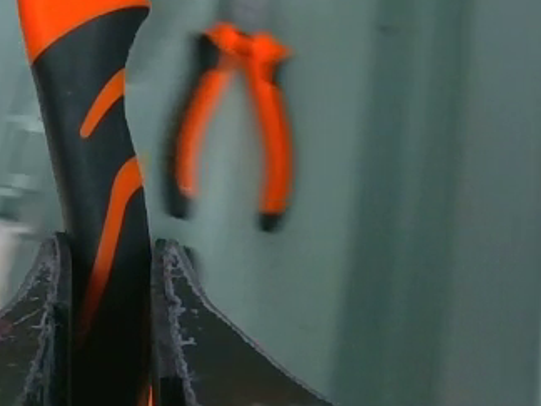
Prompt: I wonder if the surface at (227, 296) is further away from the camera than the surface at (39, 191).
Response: yep

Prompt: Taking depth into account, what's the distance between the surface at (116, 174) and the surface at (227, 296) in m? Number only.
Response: 0.23

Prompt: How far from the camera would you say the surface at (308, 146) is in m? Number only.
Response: 0.38

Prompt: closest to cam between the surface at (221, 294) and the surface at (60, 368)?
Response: surface at (60, 368)

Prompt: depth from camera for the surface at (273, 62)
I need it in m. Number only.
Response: 0.36

